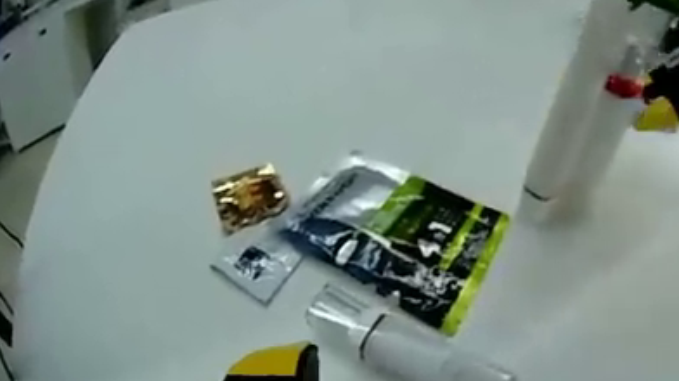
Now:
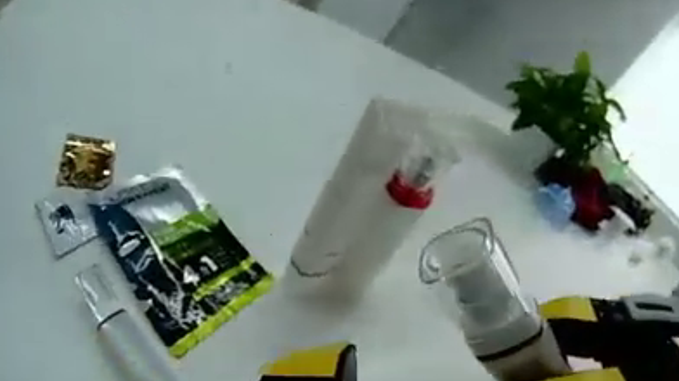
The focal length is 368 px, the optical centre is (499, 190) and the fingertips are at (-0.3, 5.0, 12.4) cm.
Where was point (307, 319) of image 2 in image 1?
[553, 240]
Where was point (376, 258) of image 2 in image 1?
[605, 157]
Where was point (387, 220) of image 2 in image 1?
[613, 116]
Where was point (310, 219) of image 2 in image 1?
[544, 139]
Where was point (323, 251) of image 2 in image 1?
[562, 167]
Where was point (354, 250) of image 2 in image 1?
[586, 156]
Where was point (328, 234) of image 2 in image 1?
[567, 147]
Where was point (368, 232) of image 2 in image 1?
[595, 134]
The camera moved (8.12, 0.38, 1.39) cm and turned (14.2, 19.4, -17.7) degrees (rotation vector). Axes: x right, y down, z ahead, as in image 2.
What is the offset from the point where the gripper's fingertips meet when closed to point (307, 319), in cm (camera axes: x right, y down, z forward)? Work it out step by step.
In image 1: (553, 240)
Lens distortion: too large to triangulate
Depth by eye: about 25.7 cm
Right of the camera: about -15.7 cm
Down from the camera: about 10.5 cm
Offset = (right, down, depth) - fingertips = (-15.7, 10.5, 25.7) - (-0.3, 5.0, 12.4) = (-15.4, 5.5, 13.3) cm
Would the fingertips close on that exact spot? no
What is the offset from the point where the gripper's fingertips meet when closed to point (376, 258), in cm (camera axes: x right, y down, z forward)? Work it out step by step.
In image 1: (605, 157)
Lens distortion: too large to triangulate
Depth by eye: about 28.9 cm
Right of the camera: about -10.2 cm
Down from the camera: about 5.6 cm
Offset = (right, down, depth) - fingertips = (-10.2, 5.6, 28.9) - (-0.3, 5.0, 12.4) = (-9.9, 0.6, 16.5) cm
Would the fingertips close on that exact spot? no
